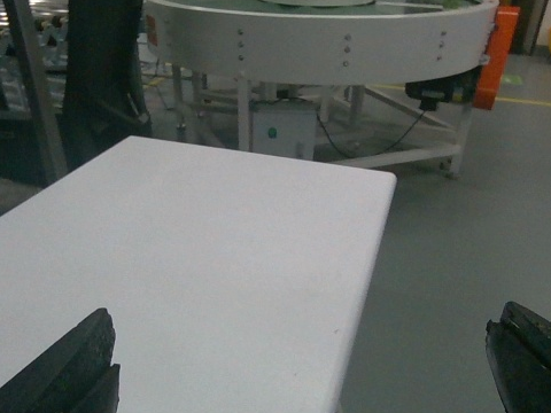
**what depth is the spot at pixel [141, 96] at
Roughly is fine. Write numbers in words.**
one hundred sixty-one centimetres

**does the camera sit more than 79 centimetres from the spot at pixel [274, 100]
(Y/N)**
Y

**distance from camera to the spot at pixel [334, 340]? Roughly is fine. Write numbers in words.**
forty-four centimetres

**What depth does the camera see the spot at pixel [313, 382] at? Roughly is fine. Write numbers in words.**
forty centimetres

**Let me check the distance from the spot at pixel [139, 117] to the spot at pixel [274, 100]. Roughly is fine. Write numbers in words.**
fifty-nine centimetres

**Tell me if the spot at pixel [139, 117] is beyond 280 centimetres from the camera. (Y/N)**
N

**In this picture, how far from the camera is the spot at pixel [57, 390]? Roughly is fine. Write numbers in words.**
eight centimetres

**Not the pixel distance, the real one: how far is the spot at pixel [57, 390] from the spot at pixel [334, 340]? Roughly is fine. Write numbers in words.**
thirty-nine centimetres

